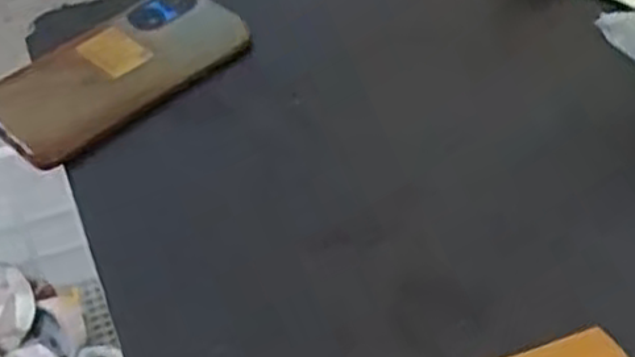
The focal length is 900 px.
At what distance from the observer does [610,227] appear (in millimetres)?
515

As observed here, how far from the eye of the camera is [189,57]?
555 mm

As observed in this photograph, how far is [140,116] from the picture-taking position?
0.528 meters

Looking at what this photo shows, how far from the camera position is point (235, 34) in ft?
1.858

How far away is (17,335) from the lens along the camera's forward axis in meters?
1.150

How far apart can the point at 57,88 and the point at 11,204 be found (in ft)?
2.156

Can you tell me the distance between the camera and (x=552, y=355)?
0.428 meters

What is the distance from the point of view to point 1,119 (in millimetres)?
514

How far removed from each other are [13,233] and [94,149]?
72.8 cm

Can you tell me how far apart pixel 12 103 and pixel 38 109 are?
0.016 metres

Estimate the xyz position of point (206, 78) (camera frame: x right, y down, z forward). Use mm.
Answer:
(-69, -62, 555)

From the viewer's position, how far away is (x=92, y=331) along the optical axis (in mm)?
1212

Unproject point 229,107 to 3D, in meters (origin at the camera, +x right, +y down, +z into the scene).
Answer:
(-0.055, -0.044, 0.560)

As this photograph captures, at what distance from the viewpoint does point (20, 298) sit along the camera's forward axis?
3.810 ft

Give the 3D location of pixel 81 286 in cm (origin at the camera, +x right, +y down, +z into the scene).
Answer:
(-34.3, 15.6, 127.4)
